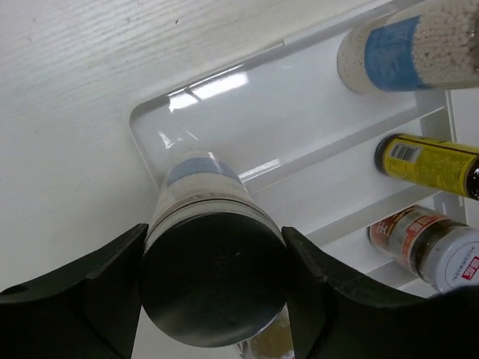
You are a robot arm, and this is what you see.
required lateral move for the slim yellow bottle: right
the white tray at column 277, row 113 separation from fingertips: 17.4 cm
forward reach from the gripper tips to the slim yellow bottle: 8.3 cm
